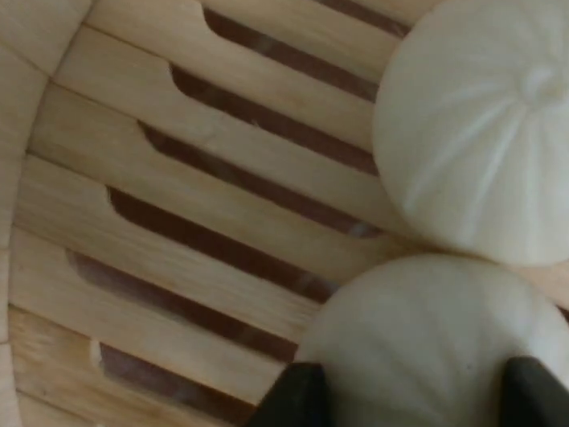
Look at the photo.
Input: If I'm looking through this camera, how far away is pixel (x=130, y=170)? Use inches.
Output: 6.1 inches
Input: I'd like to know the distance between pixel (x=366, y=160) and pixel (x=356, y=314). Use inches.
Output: 1.9 inches
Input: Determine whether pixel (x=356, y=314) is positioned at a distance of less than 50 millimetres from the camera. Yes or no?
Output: No
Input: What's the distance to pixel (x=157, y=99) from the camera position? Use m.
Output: 0.155 metres
